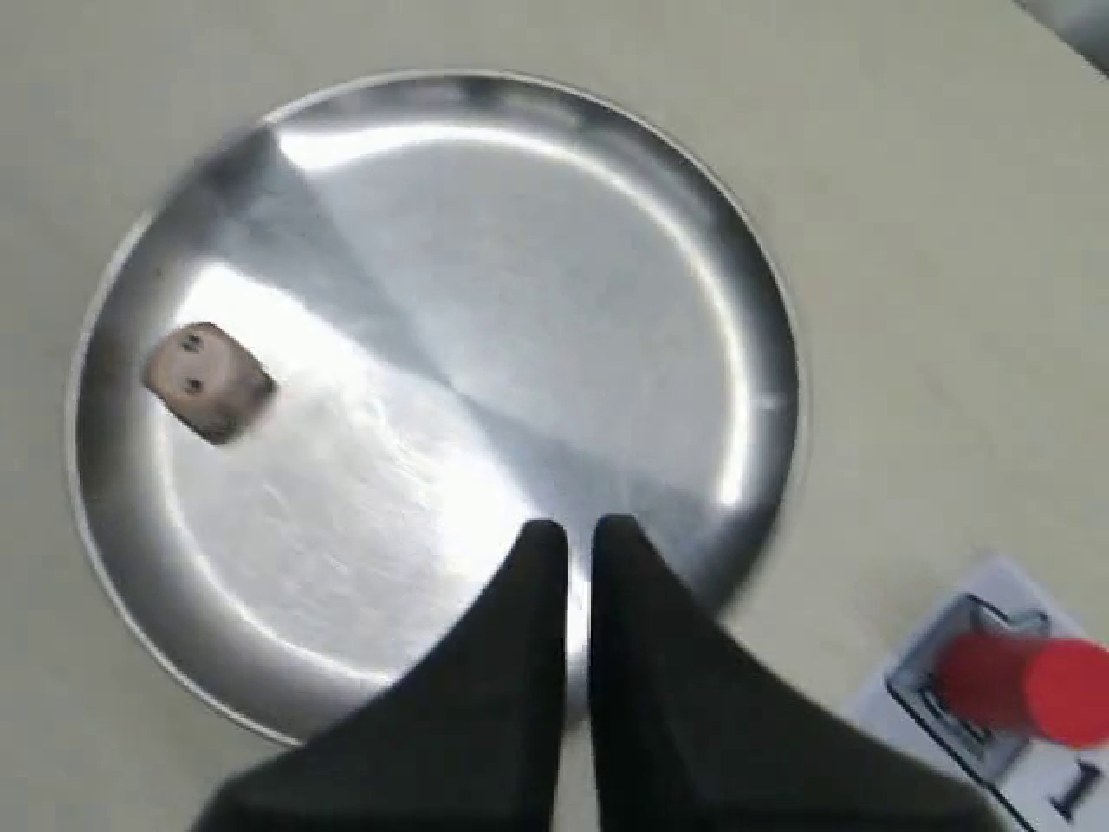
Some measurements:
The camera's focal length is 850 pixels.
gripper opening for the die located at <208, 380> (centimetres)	4.2
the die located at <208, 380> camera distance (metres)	0.287
